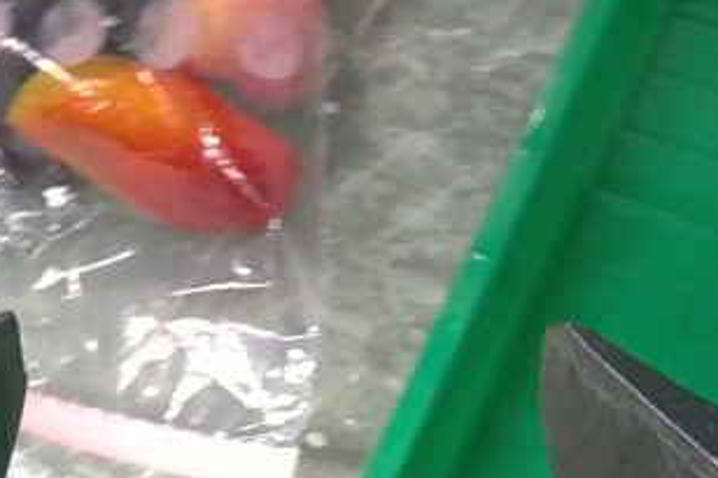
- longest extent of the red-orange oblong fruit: 10.5 cm
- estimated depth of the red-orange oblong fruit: 38.2 cm
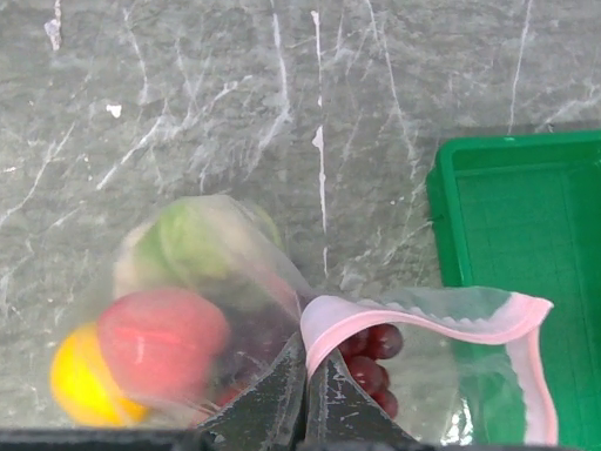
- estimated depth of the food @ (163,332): 27.8 cm
